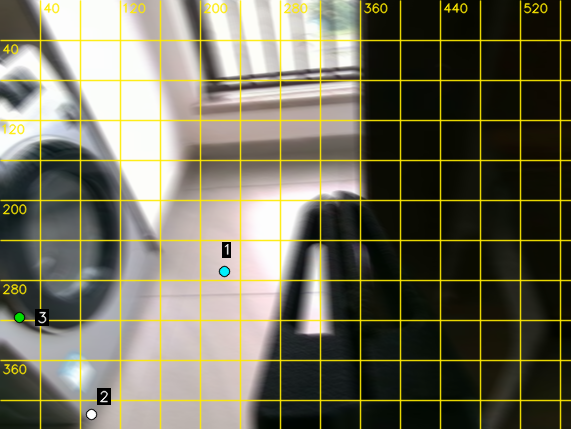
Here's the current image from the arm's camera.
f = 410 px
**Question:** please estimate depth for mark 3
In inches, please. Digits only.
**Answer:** 37.2

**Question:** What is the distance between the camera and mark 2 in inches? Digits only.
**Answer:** 48.8

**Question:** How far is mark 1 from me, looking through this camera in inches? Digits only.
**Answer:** 60.3

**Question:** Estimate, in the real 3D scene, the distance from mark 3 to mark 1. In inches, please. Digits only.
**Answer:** 27.4

